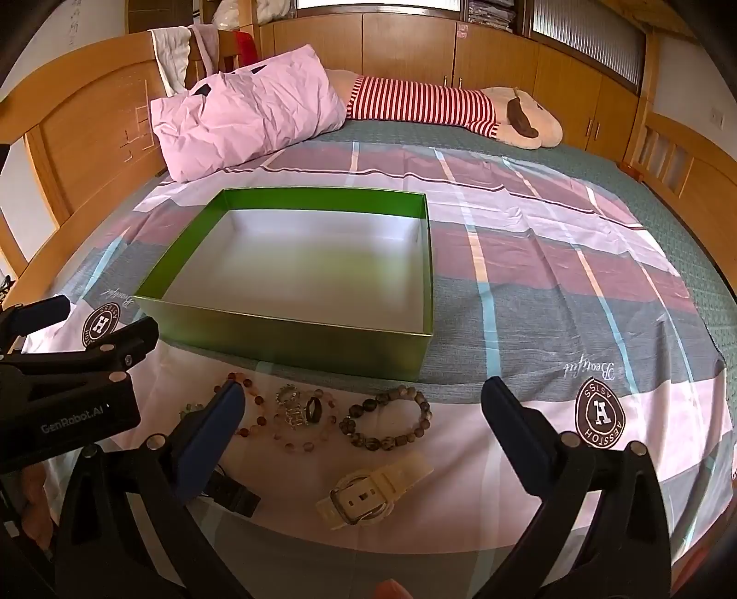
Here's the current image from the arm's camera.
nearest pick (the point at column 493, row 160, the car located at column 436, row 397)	No car in this image
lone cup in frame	No
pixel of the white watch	column 376, row 488
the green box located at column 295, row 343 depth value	22.0 cm
